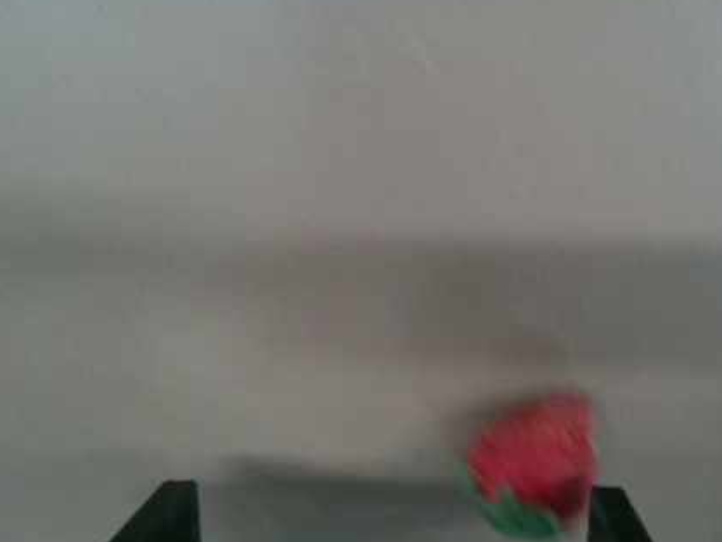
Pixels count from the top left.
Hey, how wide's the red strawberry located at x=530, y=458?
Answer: Around 0.03 m
